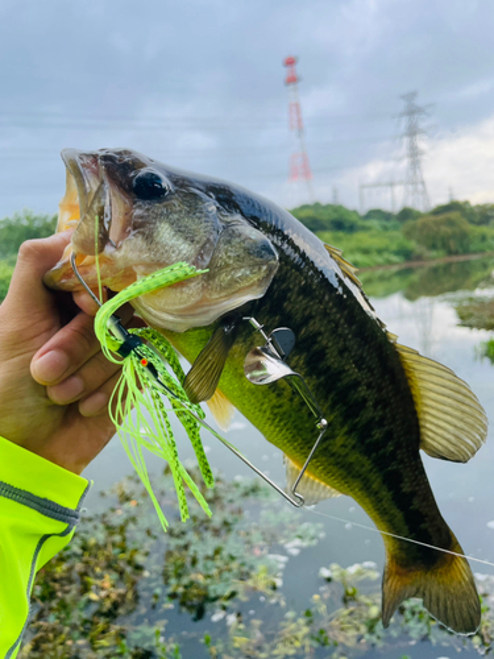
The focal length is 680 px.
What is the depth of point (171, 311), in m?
0.294
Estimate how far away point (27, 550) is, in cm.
34.2
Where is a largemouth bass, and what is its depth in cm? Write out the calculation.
Pixel: (326, 351)
Edge pixels: (96, 153), (480, 616)
Size in pixels = sqrt((480 - 96)**2 + (616 - 153)**2) = 602 px
Real size ~ 28.4 cm
Depth = focal length * real size / size in pixels = 680 * 28.4 / 602 = 32.1 cm
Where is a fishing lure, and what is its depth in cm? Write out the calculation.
Pixel: (169, 380)
Edge pixels: (71, 256), (295, 506)
Size in pixels = sqrt((295 - 71)**2 + (506 - 256)**2) = 336 px
Real size ~ 14.5 cm
Depth = focal length * real size / size in pixels = 680 * 14.5 / 336 = 29.3 cm
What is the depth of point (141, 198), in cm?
28.9
